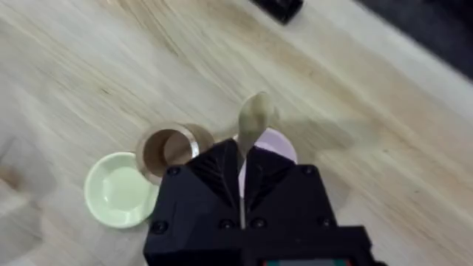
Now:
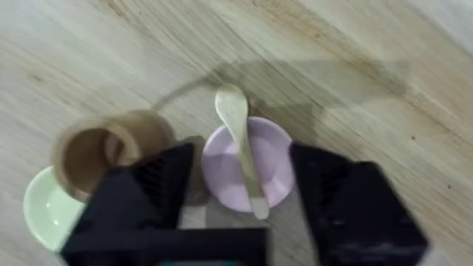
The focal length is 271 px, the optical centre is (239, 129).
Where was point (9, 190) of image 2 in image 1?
[68, 176]
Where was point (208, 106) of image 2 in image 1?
[230, 118]
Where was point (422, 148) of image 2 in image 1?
[393, 160]
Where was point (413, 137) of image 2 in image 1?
[385, 151]
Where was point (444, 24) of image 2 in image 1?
[404, 69]
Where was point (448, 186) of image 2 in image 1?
[415, 191]
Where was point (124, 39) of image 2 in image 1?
[173, 67]
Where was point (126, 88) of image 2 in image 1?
[170, 102]
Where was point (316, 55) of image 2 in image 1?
[312, 86]
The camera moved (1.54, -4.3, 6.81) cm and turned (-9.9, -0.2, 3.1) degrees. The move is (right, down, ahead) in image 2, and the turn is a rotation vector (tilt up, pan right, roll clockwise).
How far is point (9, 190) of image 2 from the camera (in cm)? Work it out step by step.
In image 1: (68, 176)
Lens distortion: small
Corrected for the turn = (68, 176) rotated by (9.9, 0.2, -3.1) degrees = (74, 138)
Disparity in x = 74 - 9 = 65 px
Pixels from centre = 74 - 239 = -165 px
Depth = (focal length * move right - pixels from centre * move ahead) / disparity = (271 * 1.54 - (-165) * 6.81) / 65 = (417.34 - (-1123.65)) / 65 = 1540.99 / 65 = 23.7 cm
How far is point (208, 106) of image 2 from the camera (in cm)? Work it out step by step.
In image 1: (230, 118)
Lens distortion: small
Corrected for the turn = (230, 118) rotated by (9.9, 0.2, -3.1) degrees = (229, 71)
Disparity in y = 71 - 106 = -35 px
Pixels from centre = 71 - 129 = -58 px
Depth = (focal length * move down - pixels from centre * move ahead) / disparity = (271 * (-4.3) - (-58) * 6.81) / (-35) = (-1165.3 - (-394.98)) / (-35) = -770.32 / (-35) = 22.0 cm
